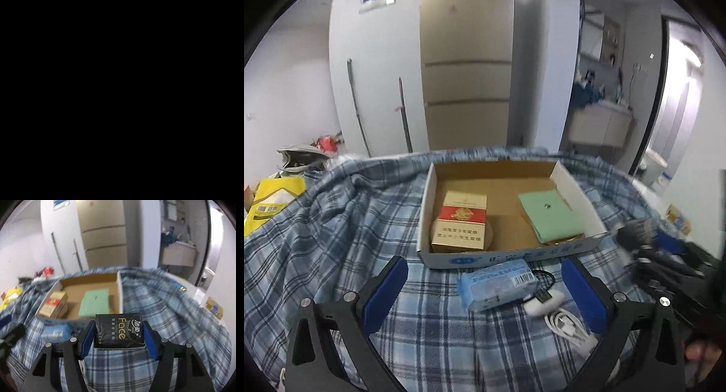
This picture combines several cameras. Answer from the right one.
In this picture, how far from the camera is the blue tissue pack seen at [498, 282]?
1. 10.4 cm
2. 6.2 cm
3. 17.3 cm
3.
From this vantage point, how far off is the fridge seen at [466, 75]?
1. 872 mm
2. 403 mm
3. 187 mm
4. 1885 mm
1.
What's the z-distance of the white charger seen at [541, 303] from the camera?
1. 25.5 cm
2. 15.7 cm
2.
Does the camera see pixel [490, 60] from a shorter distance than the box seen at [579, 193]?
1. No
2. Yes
1.
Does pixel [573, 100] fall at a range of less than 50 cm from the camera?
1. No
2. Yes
1.
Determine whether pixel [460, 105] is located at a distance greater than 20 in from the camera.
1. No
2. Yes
2.
